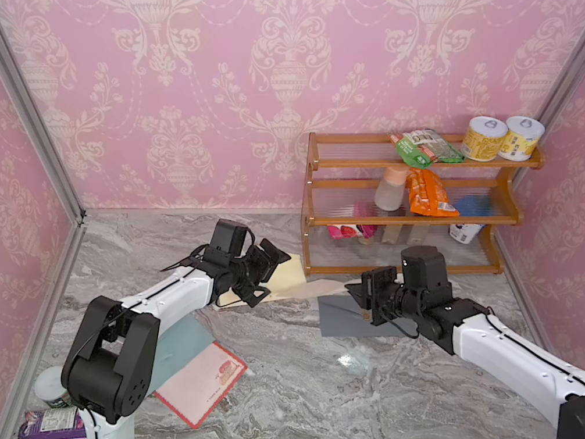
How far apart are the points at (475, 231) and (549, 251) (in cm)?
16.6
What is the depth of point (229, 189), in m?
1.205
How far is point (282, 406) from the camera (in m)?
0.885
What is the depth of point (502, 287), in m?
1.070
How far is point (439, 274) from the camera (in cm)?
67.4
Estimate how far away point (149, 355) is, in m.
0.532
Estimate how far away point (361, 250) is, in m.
1.135
